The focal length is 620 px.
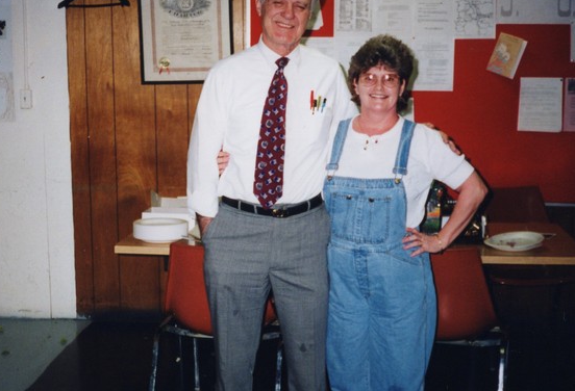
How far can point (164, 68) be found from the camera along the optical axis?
3.99m

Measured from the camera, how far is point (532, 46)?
396 centimetres

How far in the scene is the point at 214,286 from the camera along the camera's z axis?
2150mm

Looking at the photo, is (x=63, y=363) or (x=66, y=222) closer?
(x=63, y=363)

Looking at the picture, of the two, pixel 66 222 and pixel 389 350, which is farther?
pixel 66 222

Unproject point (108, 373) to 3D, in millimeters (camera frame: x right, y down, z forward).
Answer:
(-986, 986, 3363)

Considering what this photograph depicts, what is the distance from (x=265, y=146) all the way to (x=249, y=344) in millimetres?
707

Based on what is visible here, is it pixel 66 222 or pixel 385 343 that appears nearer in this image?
pixel 385 343

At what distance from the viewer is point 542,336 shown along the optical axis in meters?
4.04

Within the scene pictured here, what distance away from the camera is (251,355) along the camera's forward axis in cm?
221

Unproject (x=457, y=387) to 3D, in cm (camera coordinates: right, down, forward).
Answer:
(88, 99, 326)

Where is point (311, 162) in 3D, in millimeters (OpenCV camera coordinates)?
(86, -117, 2207)

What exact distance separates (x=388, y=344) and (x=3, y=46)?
10.7ft

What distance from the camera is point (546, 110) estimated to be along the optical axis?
13.1 ft

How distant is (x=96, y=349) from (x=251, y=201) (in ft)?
6.82

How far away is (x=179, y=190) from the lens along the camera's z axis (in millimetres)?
4082

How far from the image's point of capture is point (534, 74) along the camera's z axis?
13.1 feet

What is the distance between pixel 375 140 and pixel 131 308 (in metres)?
2.65

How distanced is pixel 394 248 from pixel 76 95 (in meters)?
2.73

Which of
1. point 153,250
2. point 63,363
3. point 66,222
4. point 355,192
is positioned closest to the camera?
point 355,192

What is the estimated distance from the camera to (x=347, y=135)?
2.22 metres

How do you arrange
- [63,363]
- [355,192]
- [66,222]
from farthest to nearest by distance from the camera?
1. [66,222]
2. [63,363]
3. [355,192]

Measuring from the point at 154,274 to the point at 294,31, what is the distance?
250cm
